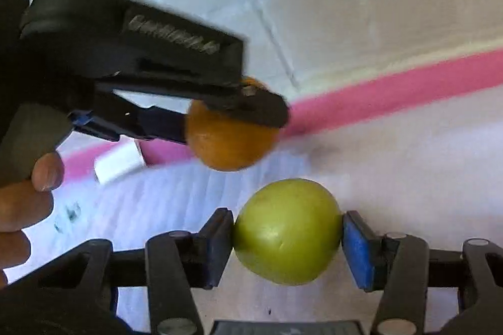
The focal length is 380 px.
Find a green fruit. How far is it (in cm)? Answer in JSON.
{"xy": [288, 229], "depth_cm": 12.1}
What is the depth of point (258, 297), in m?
0.227
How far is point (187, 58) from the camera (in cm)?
13.5
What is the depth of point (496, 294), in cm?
6.1
